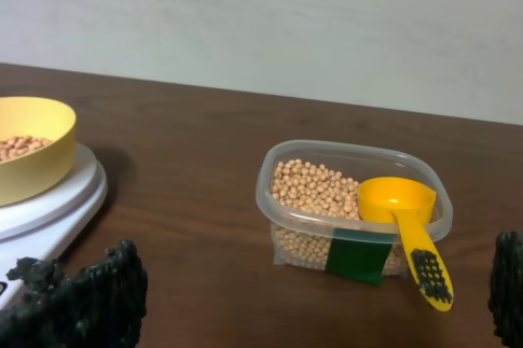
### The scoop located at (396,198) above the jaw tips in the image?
yes

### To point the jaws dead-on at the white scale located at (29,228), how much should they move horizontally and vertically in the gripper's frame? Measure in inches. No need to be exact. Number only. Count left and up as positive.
8, -4

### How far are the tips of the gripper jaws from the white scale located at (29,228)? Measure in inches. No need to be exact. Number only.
11

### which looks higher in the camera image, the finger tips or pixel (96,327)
the finger tips

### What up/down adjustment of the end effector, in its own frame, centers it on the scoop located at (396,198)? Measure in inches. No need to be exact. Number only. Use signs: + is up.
-4

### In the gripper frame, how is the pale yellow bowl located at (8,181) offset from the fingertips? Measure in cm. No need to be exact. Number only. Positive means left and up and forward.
22, -5, 14

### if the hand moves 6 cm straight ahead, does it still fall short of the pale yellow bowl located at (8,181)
yes

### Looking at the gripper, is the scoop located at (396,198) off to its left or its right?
right

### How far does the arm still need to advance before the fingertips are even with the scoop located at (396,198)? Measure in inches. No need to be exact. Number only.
8

